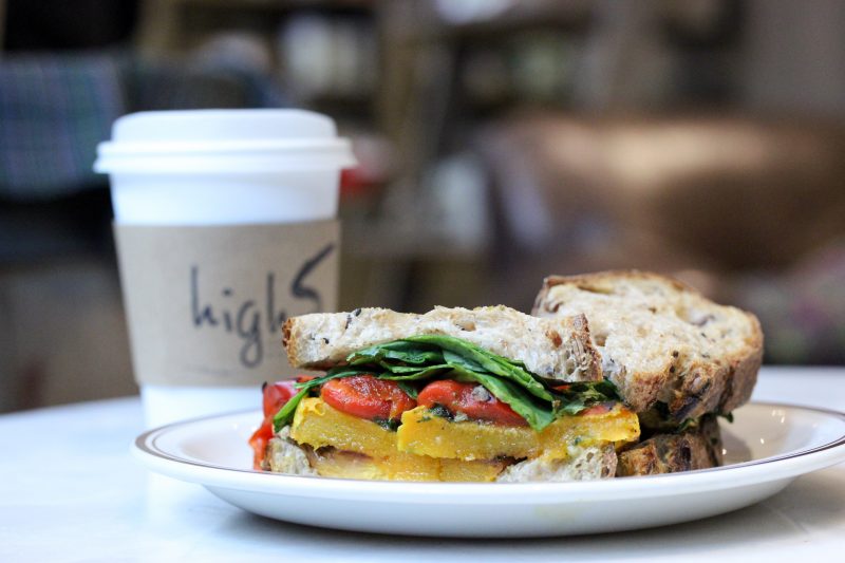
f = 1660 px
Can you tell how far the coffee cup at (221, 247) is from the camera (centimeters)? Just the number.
59.0
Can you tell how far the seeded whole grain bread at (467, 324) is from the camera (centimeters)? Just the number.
45.7
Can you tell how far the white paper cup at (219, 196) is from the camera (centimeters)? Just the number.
59.3
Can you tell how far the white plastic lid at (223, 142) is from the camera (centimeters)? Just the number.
59.7
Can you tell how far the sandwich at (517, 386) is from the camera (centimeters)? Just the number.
44.7
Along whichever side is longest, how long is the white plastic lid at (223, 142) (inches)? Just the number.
3.5
